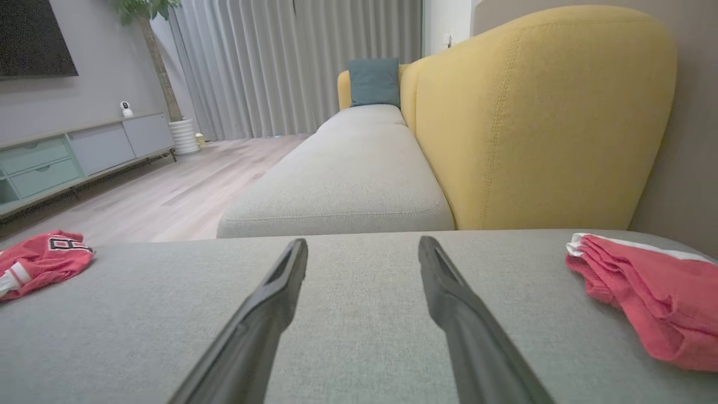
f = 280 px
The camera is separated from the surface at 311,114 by 366.7 centimeters.
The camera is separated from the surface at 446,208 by 63.3 centimeters.
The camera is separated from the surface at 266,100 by 361.8 centimeters.
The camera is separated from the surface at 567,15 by 40.1 centimeters.
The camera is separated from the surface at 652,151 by 44.3 centimeters.
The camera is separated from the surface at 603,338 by 23.1 centimeters.
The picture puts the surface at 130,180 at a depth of 240.7 centimeters.
